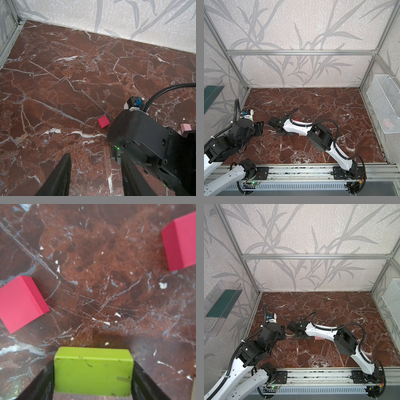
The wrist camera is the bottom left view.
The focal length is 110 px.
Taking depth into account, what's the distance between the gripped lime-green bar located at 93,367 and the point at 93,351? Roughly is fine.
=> approximately 1 centimeter
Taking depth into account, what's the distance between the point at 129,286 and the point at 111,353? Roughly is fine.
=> approximately 5 centimeters
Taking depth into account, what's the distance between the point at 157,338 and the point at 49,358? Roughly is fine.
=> approximately 10 centimeters
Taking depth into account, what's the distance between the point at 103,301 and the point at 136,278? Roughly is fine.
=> approximately 3 centimeters
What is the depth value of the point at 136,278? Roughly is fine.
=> approximately 9 centimeters
